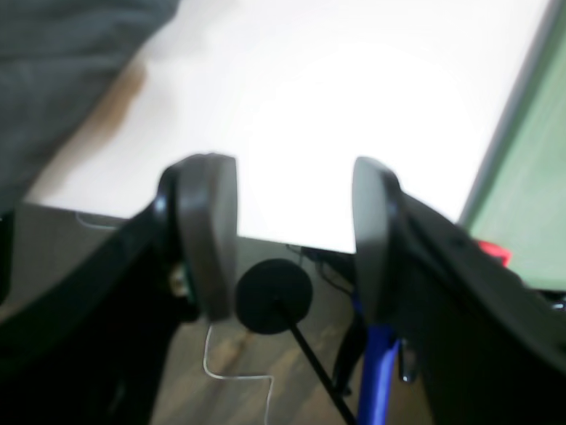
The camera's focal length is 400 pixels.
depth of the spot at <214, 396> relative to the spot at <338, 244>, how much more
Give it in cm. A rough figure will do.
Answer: 84
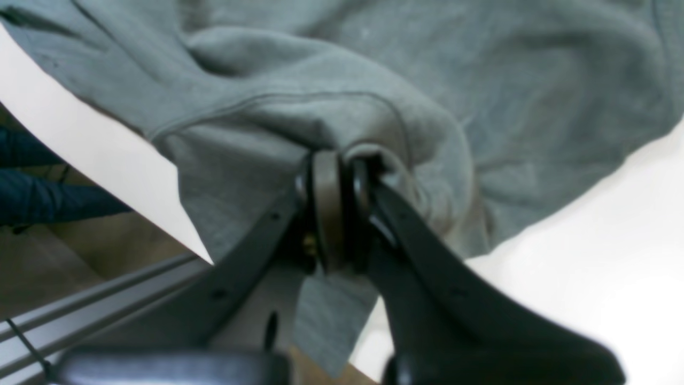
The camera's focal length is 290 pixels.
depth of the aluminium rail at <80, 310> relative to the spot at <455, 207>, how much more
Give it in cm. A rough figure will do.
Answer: 14
